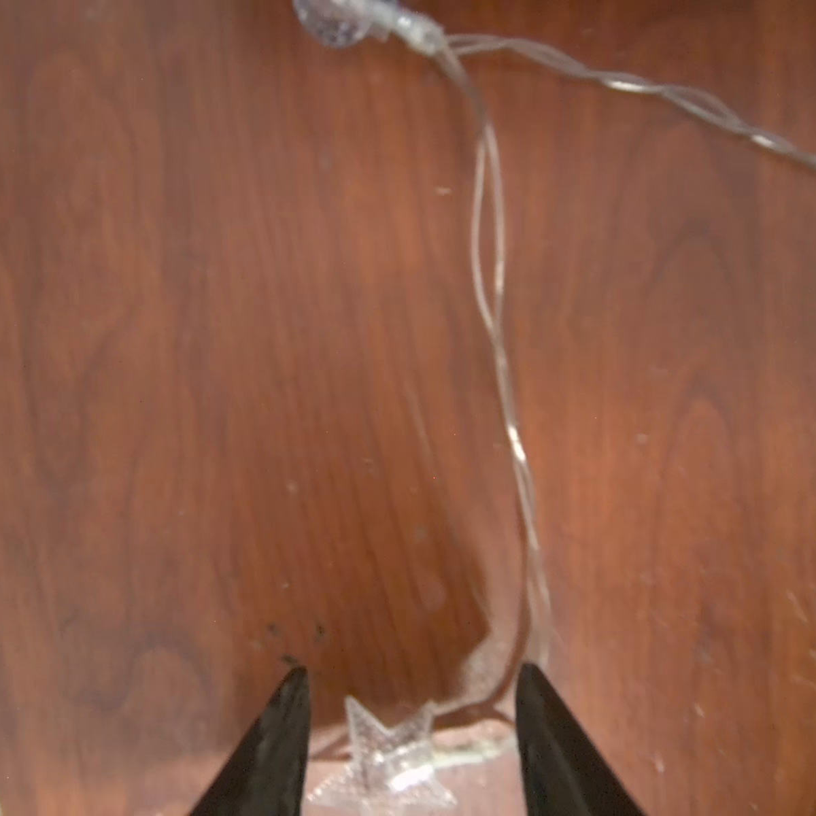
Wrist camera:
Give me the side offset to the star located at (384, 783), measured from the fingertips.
0.008 m left
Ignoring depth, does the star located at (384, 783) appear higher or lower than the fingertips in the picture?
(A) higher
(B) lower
(B)
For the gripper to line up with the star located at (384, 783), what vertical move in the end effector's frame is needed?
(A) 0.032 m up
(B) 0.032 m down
(B)
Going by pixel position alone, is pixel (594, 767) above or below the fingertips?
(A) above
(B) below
(B)
